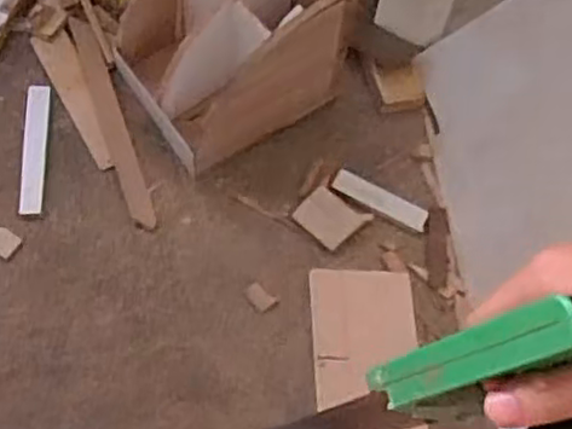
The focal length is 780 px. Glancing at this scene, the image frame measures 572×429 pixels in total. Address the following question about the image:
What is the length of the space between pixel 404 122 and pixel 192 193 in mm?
423

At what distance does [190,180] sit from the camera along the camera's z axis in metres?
1.435

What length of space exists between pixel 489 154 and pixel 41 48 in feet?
2.850

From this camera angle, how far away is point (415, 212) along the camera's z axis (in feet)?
4.744

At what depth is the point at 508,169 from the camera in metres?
1.495

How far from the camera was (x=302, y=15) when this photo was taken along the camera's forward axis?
124.3 centimetres

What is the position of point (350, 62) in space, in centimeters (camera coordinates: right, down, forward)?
(11.6, -28.7, 150.5)

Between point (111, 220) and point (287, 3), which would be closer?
point (287, 3)

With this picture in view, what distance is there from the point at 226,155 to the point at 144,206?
179 millimetres

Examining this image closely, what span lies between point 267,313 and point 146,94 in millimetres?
452

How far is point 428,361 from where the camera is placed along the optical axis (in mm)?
370

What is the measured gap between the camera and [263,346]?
4.422 ft

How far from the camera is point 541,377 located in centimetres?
33.8

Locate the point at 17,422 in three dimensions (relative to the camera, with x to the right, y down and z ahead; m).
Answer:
(-0.442, 0.346, 1.251)

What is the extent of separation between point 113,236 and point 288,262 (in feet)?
1.038

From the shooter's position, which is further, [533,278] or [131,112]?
[131,112]

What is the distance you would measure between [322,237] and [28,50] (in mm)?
675

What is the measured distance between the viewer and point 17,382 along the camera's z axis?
4.127ft

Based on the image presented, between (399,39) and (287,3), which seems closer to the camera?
(287,3)

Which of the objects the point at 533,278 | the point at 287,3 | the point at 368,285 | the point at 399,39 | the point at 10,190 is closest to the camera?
the point at 533,278

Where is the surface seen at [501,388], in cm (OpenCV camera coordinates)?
(8.8, 7.3, 34.9)

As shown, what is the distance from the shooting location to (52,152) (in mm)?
1411

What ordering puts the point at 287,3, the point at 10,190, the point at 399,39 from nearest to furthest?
1. the point at 287,3
2. the point at 10,190
3. the point at 399,39
